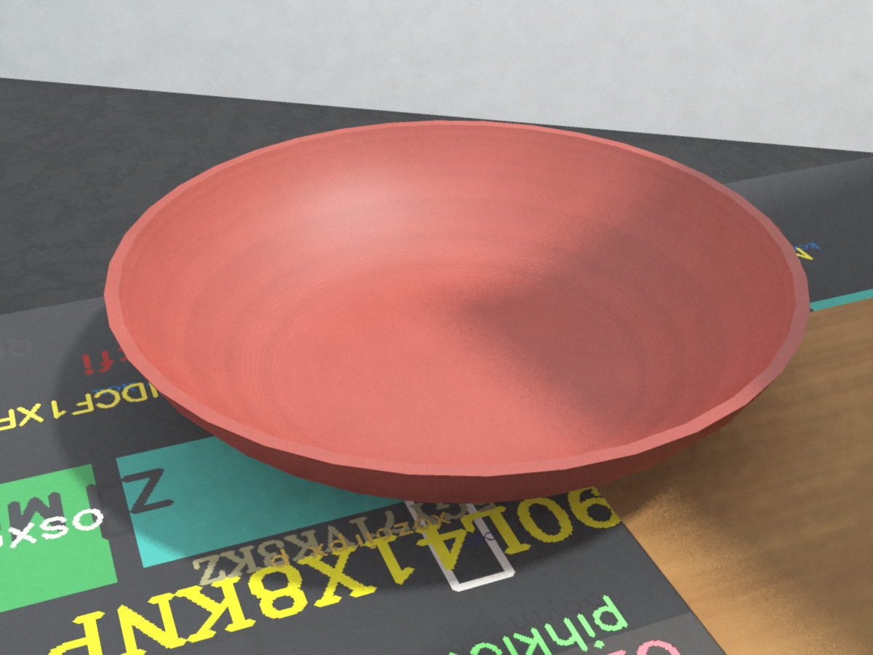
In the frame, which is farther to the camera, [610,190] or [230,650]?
[610,190]

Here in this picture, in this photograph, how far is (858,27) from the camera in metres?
2.35

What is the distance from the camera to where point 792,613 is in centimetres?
22.5

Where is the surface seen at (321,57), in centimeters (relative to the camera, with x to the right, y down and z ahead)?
(-25.6, -60.2, 262.6)

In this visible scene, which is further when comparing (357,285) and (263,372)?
(357,285)

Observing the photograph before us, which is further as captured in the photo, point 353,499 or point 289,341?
point 289,341

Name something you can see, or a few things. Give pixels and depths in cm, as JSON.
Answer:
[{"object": "bowl", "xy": [457, 308], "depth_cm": 31.0}]

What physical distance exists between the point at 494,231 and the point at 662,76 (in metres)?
2.26

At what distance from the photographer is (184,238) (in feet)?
0.97

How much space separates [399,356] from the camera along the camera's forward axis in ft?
0.95

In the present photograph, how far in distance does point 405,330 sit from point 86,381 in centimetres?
8.0

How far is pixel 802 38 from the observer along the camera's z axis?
2.39m

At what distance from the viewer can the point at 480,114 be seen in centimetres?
262.0

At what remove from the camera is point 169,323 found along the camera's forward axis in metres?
0.27

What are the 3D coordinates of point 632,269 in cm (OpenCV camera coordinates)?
(5.2, -1.5, 31.2)

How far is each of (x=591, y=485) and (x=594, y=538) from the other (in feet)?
0.08

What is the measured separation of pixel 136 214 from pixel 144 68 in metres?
0.65

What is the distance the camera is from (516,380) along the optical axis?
0.28m
